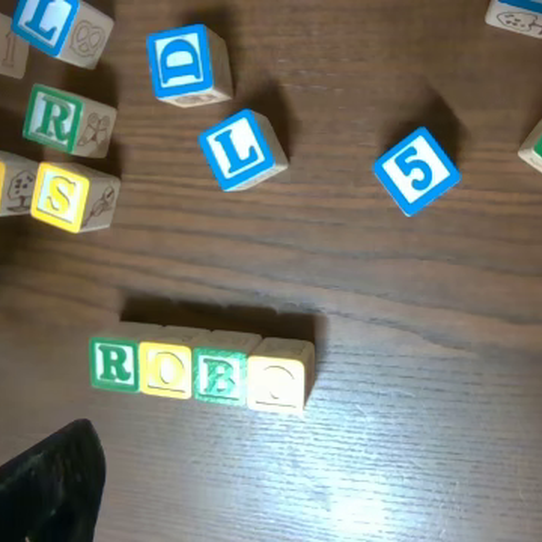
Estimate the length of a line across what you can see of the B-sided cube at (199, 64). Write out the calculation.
True size ≈ 3.8 cm
Edges: (151, 72), (227, 60)
Apparent size = sqrt((227 - 151)^2 + (72 - 60)^2) = 77 px
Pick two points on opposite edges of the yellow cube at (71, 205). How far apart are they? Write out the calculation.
True size ≈ 3.4 cm
Edges: (66, 229), (82, 166)
Apparent size = sqrt((82 - 66)^2 + (229 - 166)^2) = 65 px
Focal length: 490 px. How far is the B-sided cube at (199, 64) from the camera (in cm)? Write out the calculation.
Distance = focal length * true size / apparent size = 490 * 3.8 / 77 = 24.2 cm
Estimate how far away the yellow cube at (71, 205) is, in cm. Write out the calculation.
Distance = focal length * true size / apparent size = 490 * 3.4 / 65 = 25.6 cm
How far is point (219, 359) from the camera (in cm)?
25.5
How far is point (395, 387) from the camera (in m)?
0.274
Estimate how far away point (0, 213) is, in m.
0.264
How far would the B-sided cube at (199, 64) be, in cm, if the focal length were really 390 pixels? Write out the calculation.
Distance = focal length * true size / apparent size = 390 * 3.8 / 77 = 19.2 cm
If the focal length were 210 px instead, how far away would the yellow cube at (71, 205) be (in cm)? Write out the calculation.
Distance = focal length * true size / apparent size = 210 * 3.4 / 65 = 11.0 cm
